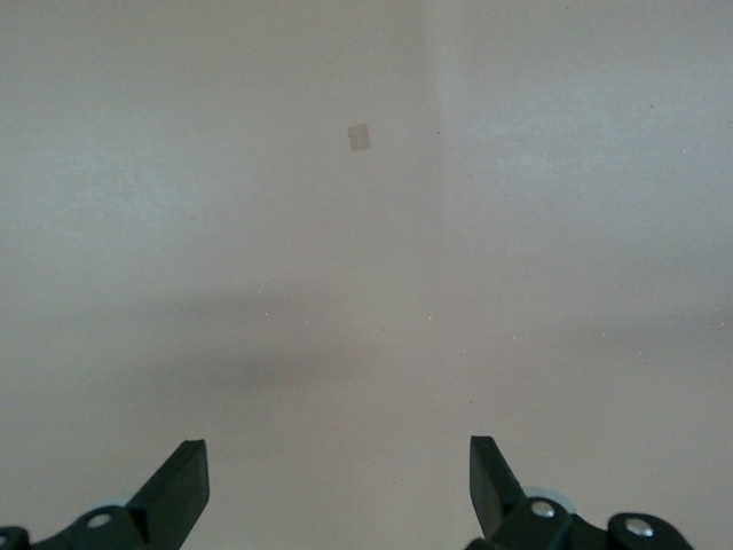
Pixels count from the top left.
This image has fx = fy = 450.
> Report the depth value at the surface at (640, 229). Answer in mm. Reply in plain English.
The distance from the camera to the surface at (640, 229) comes out to 540 mm.
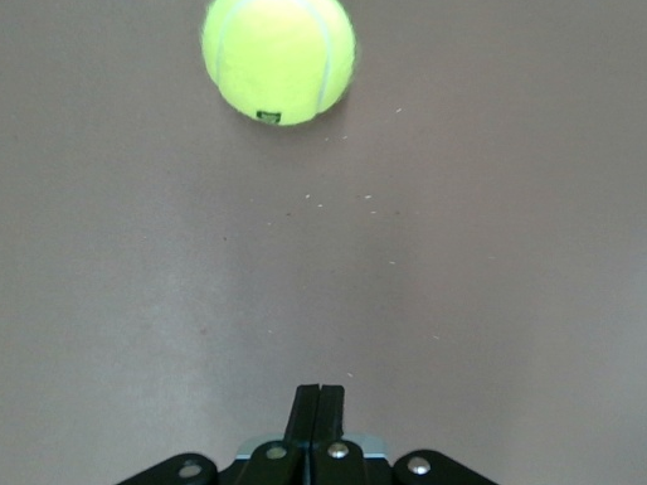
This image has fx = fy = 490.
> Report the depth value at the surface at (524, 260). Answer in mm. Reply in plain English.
The distance from the camera to the surface at (524, 260) comes out to 323 mm.
